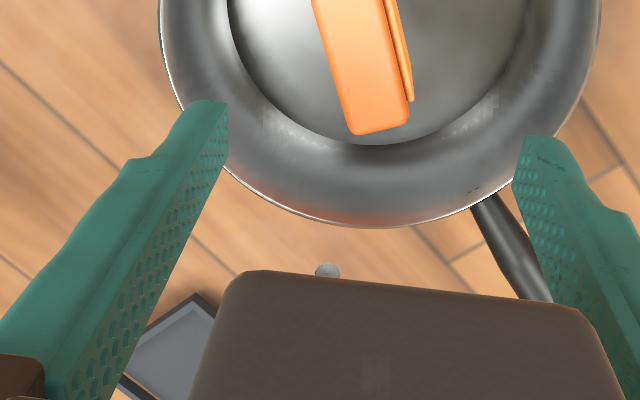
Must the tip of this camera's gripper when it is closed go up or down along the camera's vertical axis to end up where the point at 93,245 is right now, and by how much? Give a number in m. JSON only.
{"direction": "down", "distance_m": 0.023}

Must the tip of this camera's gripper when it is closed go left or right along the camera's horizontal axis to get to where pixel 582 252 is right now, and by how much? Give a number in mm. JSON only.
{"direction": "right", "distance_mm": 36}

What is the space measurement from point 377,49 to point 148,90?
0.189 meters

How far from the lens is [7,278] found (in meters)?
0.426

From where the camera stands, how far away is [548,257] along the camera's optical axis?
131mm

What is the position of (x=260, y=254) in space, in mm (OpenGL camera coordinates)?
(-39, -36, -395)

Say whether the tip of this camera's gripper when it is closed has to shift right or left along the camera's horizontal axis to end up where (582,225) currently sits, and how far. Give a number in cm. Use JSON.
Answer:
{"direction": "right", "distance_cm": 4.0}

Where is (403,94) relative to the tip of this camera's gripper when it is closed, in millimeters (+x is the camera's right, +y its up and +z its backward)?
(14, 21, -36)

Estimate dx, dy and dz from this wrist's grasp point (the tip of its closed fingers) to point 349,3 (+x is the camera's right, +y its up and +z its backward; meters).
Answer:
(-0.005, 0.046, -0.019)

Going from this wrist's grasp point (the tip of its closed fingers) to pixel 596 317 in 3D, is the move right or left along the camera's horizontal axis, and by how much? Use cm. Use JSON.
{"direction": "right", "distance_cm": 3.4}

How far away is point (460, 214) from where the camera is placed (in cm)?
36.5

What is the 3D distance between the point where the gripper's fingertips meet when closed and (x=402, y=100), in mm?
43

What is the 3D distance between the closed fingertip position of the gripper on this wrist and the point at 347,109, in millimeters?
42

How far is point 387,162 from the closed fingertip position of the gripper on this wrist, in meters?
0.162

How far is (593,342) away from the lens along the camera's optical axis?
0.047m

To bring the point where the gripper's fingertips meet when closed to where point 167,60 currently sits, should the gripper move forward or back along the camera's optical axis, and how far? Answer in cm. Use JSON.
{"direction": "forward", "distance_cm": 9.0}

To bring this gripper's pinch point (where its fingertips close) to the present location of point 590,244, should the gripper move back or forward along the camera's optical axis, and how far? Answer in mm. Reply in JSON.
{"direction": "back", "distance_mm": 50}

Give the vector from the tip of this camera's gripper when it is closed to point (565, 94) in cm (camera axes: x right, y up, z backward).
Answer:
(9.1, 3.0, -8.8)

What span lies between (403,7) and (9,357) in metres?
0.265

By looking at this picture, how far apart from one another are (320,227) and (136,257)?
27.8 centimetres
